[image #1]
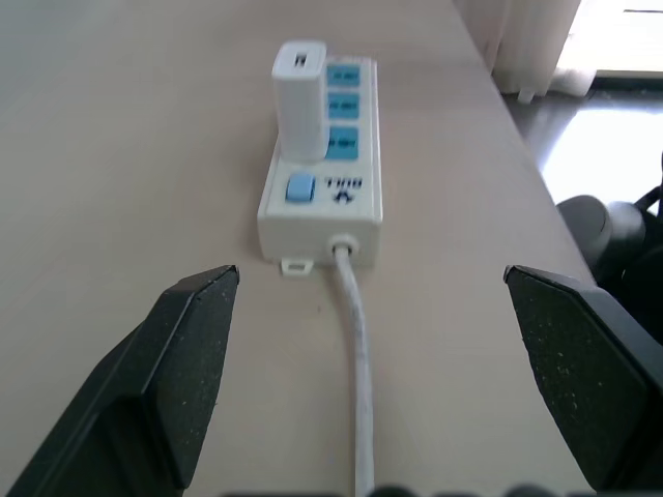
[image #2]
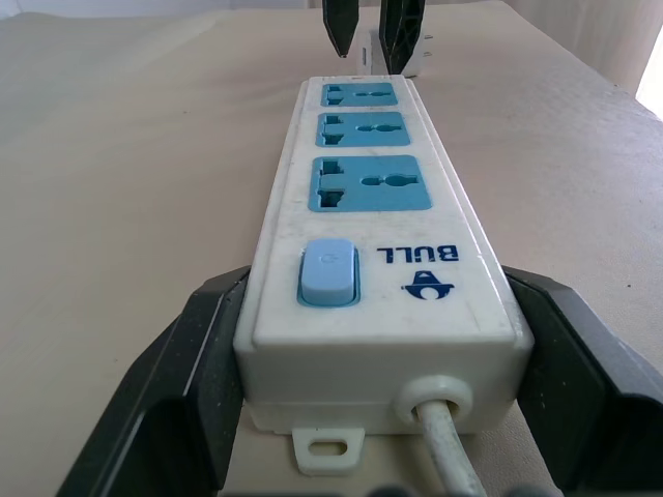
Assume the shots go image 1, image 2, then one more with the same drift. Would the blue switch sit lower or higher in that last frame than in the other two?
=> lower
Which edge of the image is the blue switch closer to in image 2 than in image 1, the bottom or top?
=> bottom
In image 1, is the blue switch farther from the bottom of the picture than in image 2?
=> yes
